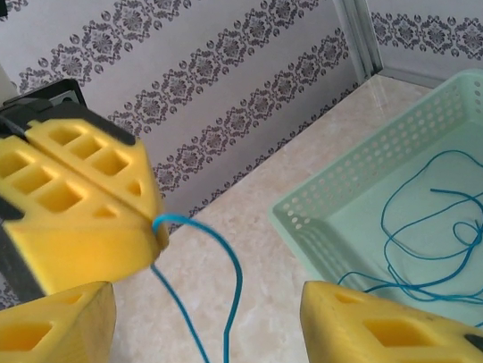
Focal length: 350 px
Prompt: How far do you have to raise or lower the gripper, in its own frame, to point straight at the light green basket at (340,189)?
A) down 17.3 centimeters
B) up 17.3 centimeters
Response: A

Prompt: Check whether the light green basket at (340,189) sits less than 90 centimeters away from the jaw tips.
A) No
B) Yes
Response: B

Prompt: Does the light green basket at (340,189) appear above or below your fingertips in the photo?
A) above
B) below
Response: A

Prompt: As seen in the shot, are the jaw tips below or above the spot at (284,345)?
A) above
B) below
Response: A

